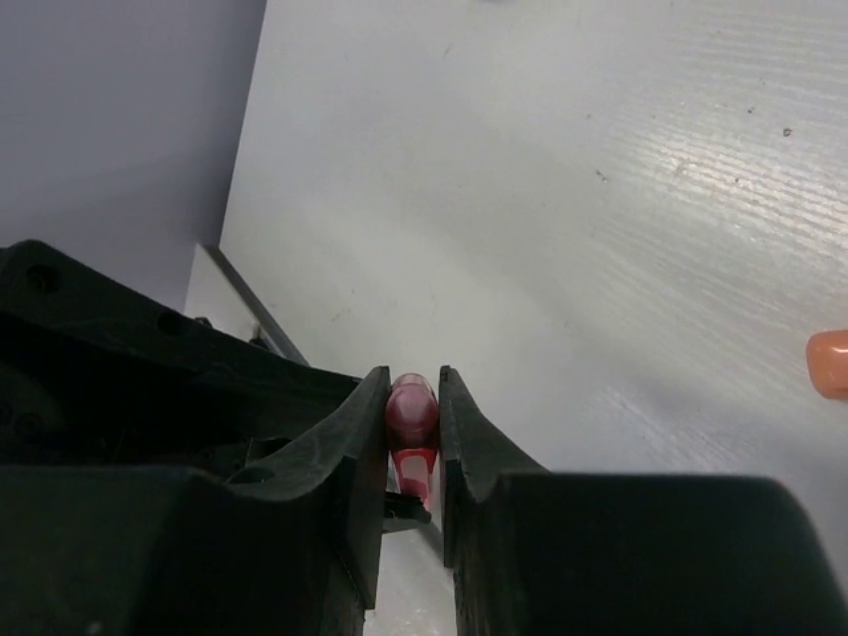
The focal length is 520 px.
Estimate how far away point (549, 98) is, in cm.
27.0
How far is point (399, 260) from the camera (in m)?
0.36
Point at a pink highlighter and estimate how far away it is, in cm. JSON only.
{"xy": [411, 407], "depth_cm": 11.9}
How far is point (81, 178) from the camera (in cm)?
53.4
